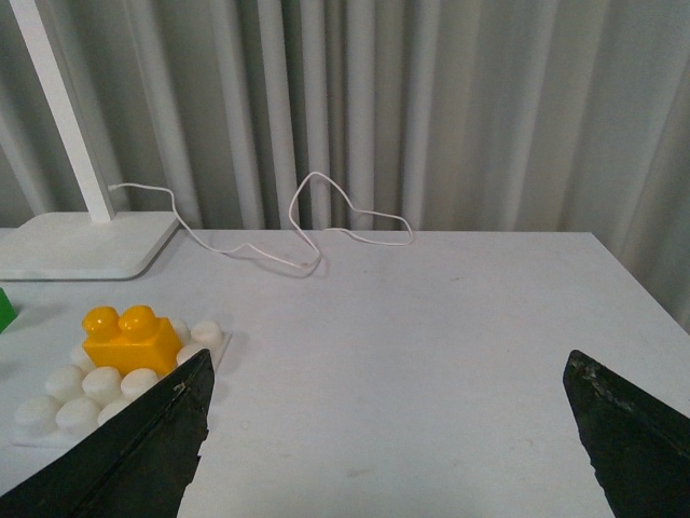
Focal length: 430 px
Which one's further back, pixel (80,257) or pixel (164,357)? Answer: Pixel (80,257)
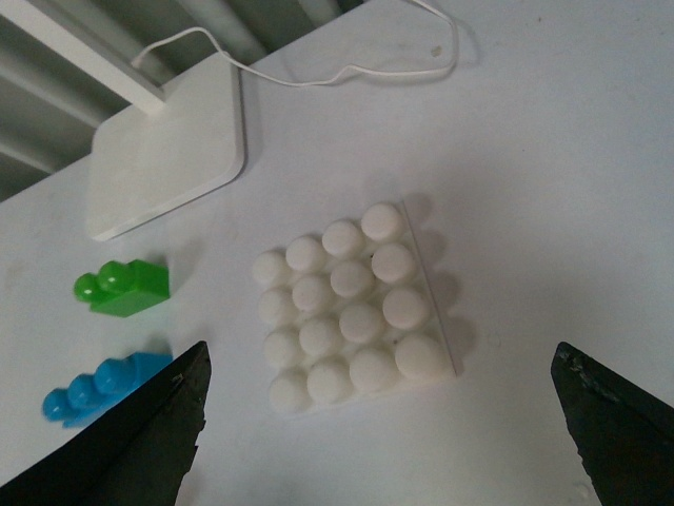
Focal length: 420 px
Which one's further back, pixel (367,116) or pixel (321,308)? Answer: Pixel (367,116)
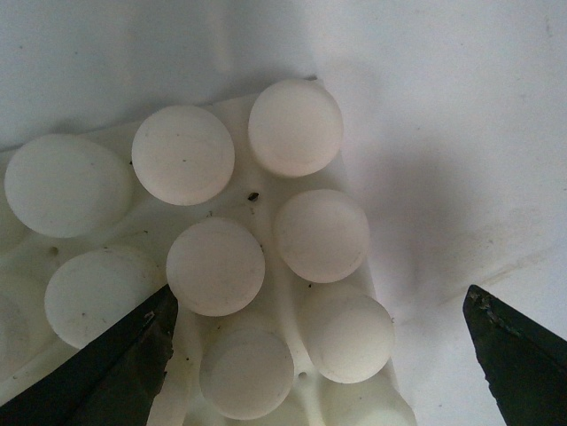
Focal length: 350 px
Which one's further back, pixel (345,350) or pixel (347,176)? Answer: Pixel (347,176)
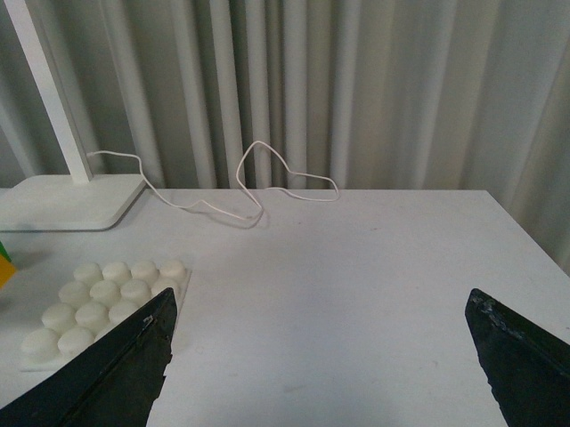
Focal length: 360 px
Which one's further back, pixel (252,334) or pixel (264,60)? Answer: Pixel (264,60)
